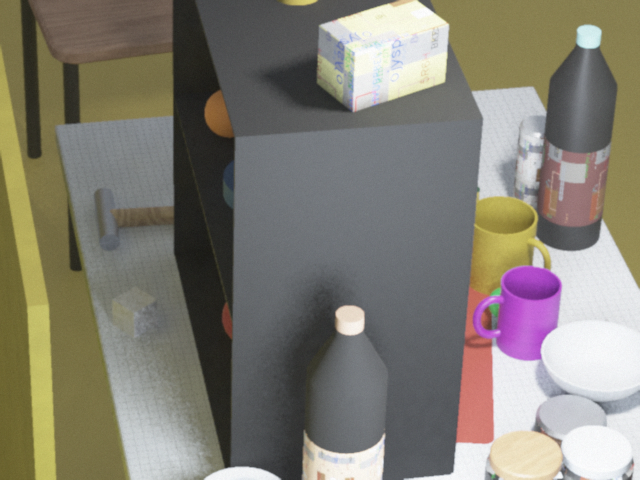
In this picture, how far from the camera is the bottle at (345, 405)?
About 2.56 m.
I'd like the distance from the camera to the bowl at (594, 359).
About 3.00 m.
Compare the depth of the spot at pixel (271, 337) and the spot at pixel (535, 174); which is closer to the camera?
The spot at pixel (271, 337).
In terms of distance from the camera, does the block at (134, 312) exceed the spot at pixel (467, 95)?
Yes.
